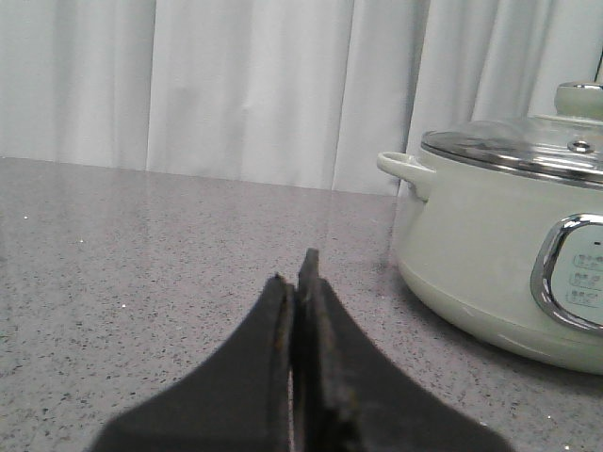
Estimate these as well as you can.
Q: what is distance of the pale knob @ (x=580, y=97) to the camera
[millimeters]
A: 350 millimeters.
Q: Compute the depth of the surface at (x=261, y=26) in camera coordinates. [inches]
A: 28.4 inches.
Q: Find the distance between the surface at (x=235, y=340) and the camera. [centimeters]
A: 8.6 centimeters.
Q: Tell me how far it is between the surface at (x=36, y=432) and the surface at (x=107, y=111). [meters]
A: 0.622 meters.
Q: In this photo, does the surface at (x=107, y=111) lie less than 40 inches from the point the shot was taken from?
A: Yes.
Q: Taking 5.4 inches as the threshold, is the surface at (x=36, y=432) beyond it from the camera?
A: Yes.
